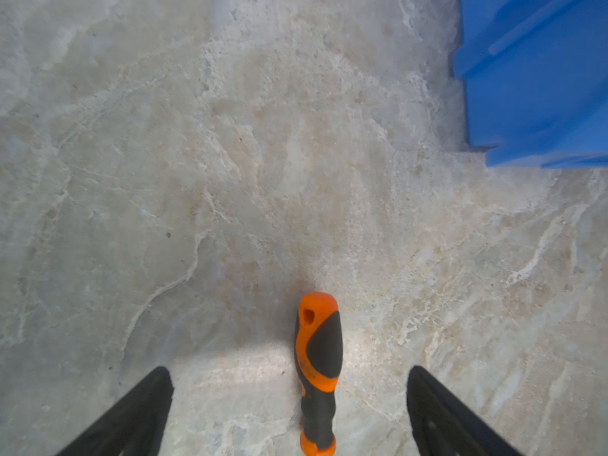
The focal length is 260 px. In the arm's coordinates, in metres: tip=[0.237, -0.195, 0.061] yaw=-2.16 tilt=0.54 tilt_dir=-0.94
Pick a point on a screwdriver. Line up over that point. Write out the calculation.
Screwdriver: pixel (319, 339)
Where the gripper would land: (269, 332)
Offset right in the image ≈ 0.022 m
Offset up in the image ≈ 0.004 m
Image right, in the arm's axes = (cos(yaw), sin(yaw)) = (cos(-2.16), sin(-2.16)) = (-0.556, -0.831)
Image up, in the arm's axes = (-sin(yaw), cos(yaw)) = (0.831, -0.556)
Move = offset right × image right + offset up × image up = 0.022 × (-0.556, -0.831) + 0.004 × (0.831, -0.556) = (-0.009, -0.021) m
Goal = tip + move = (0.237, -0.195) + (-0.009, -0.021) = (0.228, -0.216) m
Distance to move = √((-0.009)² + (-0.021)²) = 0.023 m
Lined up to begin with (within 0.02 m)? 0.023 ≥ 0.02, so no
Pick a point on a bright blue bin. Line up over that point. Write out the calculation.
Bright blue bin: pixel (557, 64)
Where the gripper would land: (269, 332)
Offset right in the image ≈ 0.122 m
Offset up in the image ≈ 0.124 m
Image right, in the arm's axes = (cos(yaw), sin(yaw)) = (cos(-2.16), sin(-2.16)) = (-0.556, -0.831)
Image up, in the arm's axes = (-sin(yaw), cos(yaw)) = (0.831, -0.556)
Move = offset right × image right + offset up × image up = 0.122 × (-0.556, -0.831) + 0.124 × (0.831, -0.556) = (0.035, -0.170) m
Goal = tip + move = (0.237, -0.195) + (0.035, -0.170) = (0.272, -0.365) m
Distance to move = √(0.035² + (-0.170)²) = 0.174 m
Lined up to begin with (within 0.02 m)? 0.174 ≥ 0.02, so no
